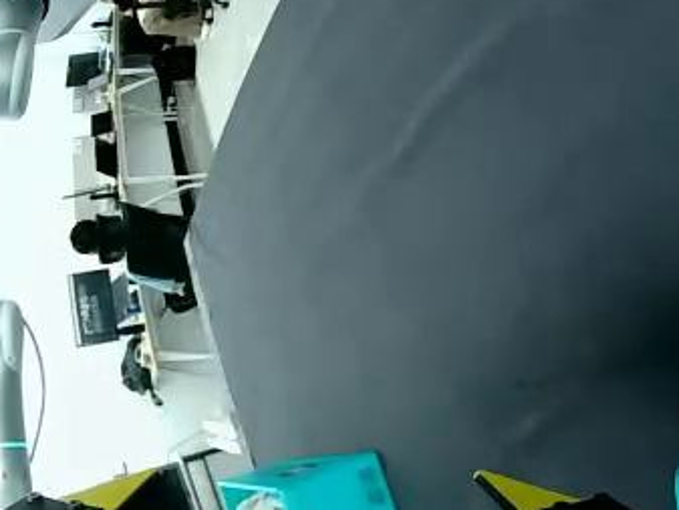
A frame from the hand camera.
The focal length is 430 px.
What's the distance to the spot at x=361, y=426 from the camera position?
1.7 ft
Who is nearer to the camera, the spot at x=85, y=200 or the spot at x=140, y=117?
the spot at x=85, y=200
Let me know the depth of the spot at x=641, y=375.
0.8 ft
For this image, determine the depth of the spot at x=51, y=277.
9.6 ft
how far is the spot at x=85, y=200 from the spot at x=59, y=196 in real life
0.9 ft
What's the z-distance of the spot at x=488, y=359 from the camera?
1.1 ft
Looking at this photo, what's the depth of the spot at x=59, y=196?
10.6 ft
